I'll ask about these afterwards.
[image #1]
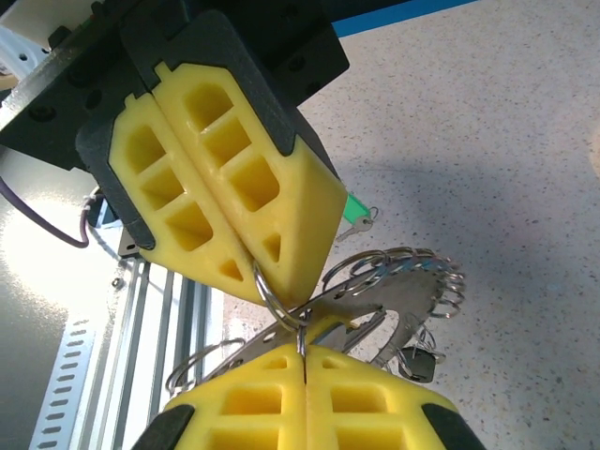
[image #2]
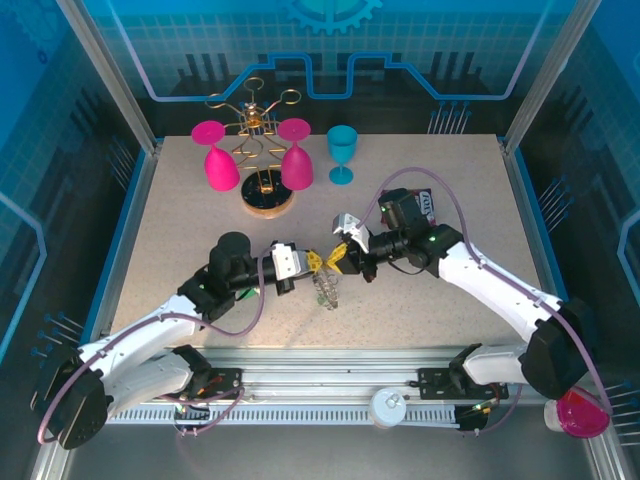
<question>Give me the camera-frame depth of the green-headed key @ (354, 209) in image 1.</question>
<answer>37.3 cm</answer>
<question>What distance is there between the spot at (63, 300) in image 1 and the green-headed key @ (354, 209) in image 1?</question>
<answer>33.0 cm</answer>
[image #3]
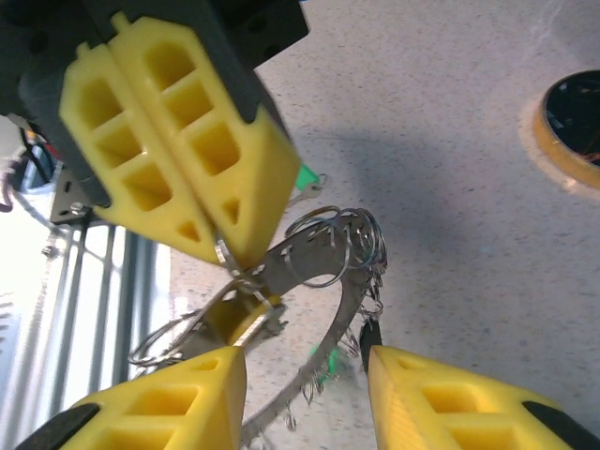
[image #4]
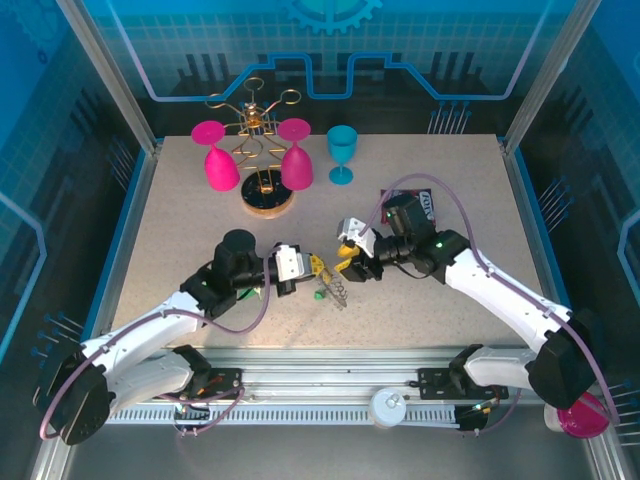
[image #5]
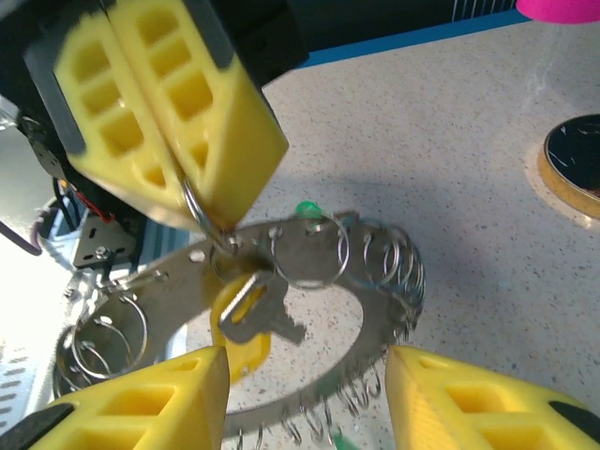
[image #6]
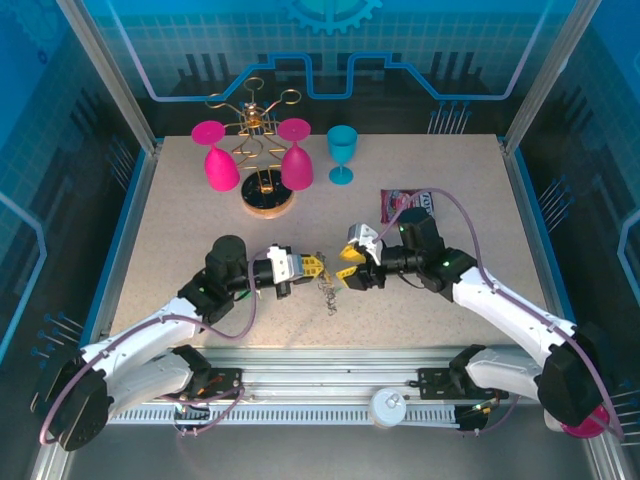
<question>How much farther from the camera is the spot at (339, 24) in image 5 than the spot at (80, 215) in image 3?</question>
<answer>27.2 cm</answer>
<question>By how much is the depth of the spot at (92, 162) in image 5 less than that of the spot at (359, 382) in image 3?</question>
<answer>18.3 cm</answer>
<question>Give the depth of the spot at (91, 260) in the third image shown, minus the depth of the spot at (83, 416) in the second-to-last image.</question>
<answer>29.1 cm</answer>
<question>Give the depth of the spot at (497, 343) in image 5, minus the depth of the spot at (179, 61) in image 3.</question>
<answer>19.6 cm</answer>
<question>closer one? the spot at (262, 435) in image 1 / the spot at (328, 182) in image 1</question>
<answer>The spot at (262, 435) in image 1</answer>
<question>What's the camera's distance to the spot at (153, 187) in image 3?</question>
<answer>9.7 cm</answer>
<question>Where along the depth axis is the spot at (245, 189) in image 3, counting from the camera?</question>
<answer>8.9 cm</answer>
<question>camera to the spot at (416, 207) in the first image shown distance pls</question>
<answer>36.3 cm</answer>
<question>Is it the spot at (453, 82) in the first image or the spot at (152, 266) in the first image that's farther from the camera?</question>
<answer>The spot at (453, 82) in the first image</answer>
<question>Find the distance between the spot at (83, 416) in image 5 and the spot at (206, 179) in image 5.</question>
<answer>5.1 cm</answer>
